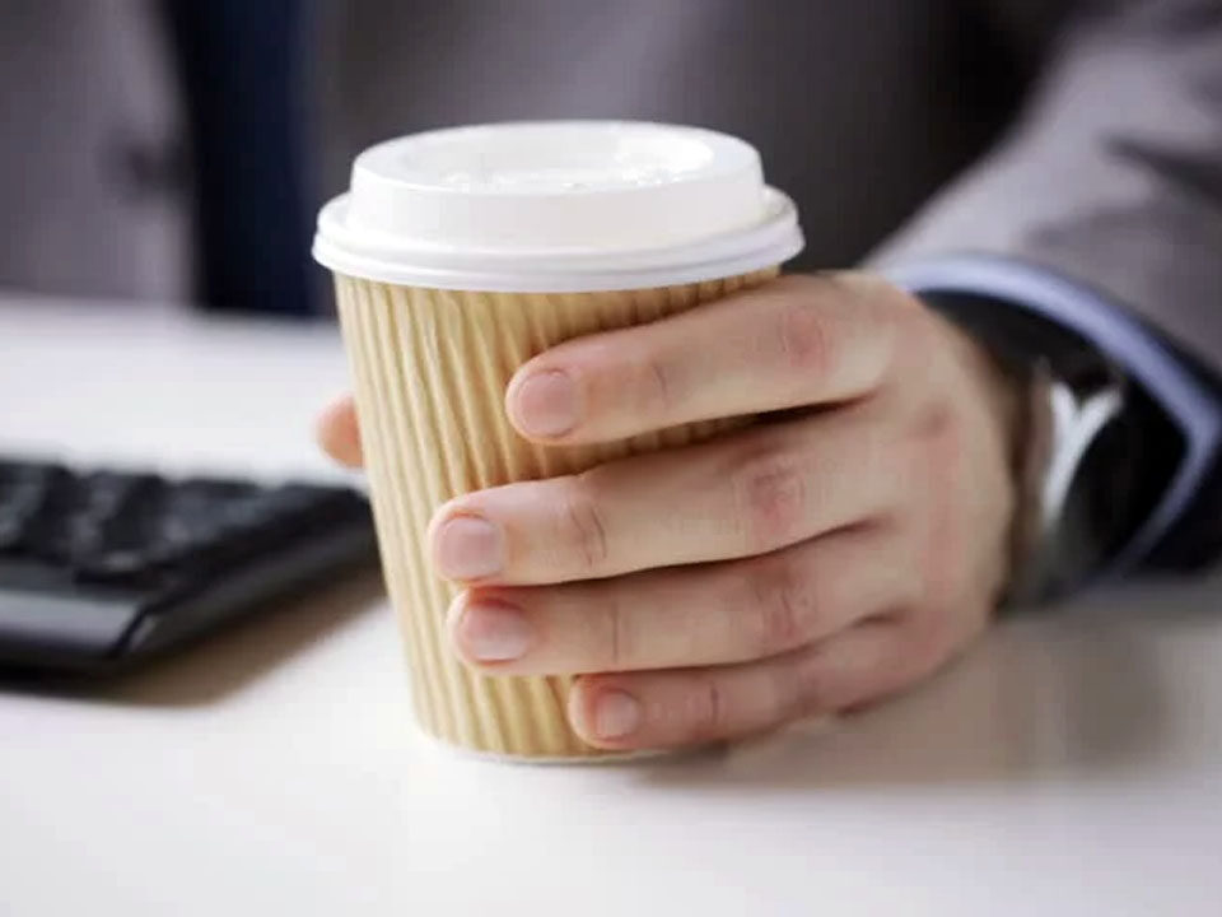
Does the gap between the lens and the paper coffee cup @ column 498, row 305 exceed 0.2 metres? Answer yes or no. Yes.
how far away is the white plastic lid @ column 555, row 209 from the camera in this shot 0.475 metres.
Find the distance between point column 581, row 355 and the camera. 0.479 metres.
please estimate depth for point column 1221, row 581 0.607 metres.
